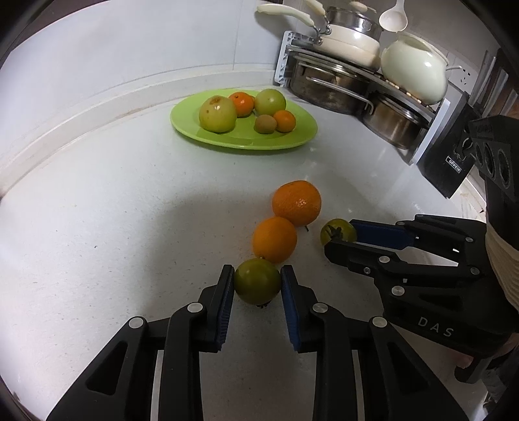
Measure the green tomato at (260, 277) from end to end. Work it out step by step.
Actual size ≈ 2.7 cm
Edge pixels: (240, 297), (273, 265)
Apparent size = √((273 - 240)² + (297 - 265)²) = 46 px
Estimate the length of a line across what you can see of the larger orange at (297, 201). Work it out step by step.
Actual size ≈ 3.9 cm
Edge pixels: (276, 190), (319, 213)
Apparent size = √((319 - 276)² + (213 - 190)²) = 49 px
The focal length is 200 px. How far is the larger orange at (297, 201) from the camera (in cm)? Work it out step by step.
Distance from the camera = focal length × actual size / apparent size = 200 × 3.9 / 49 = 15.9 cm
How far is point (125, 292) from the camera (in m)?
0.113
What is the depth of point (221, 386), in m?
0.089
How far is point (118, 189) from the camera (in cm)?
16.7
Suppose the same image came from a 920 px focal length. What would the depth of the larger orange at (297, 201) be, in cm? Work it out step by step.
Distance from the camera = focal length × actual size / apparent size = 920 × 3.9 / 49 = 73.2 cm
